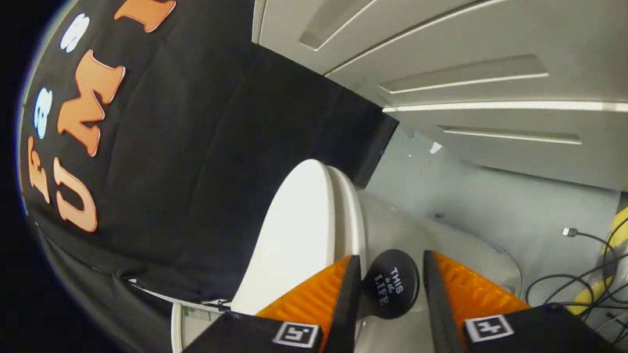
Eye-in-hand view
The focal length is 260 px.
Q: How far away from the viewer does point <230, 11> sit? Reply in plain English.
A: The camera is separated from point <230, 11> by 63.7 cm.
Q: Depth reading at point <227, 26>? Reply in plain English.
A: The distance from the camera to point <227, 26> is 66.1 cm.
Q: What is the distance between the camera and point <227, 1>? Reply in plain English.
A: The camera sees point <227, 1> at a depth of 61.5 cm.
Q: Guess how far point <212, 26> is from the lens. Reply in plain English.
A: The camera is separated from point <212, 26> by 64.6 cm.
